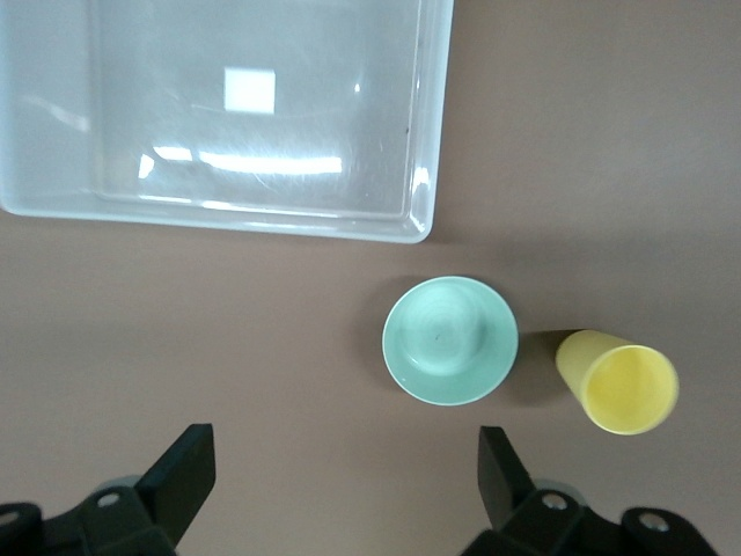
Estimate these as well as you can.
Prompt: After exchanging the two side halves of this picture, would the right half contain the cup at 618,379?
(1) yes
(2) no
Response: (2)

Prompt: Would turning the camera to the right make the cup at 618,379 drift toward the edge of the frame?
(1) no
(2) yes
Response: (1)

